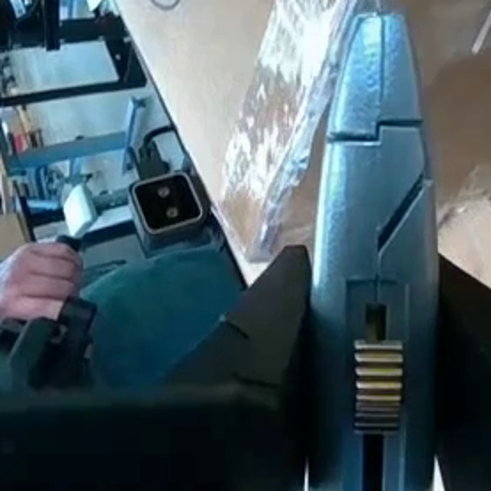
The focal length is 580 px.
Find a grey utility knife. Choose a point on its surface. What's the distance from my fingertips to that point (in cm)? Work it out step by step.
Where the fingertips would meet: at (363, 274), depth ~ 10.9 cm
Grey utility knife: at (367, 162), depth ~ 7.8 cm
Forward = object depth - fingertip depth = 7.8 - 10.9 = -3.1 cm
Right of the fingertips ~ -0.2 cm
Down from the fingertips ~ -2.0 cm
Straight-line distance = sqrt(forward**2 + right**2 + down**2) = sqrt((-3.1)**2 + (-0.2)**2 + (-2.0)**2) = 3.7 cm
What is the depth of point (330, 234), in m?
0.08
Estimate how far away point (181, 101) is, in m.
0.19
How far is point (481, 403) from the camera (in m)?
0.07
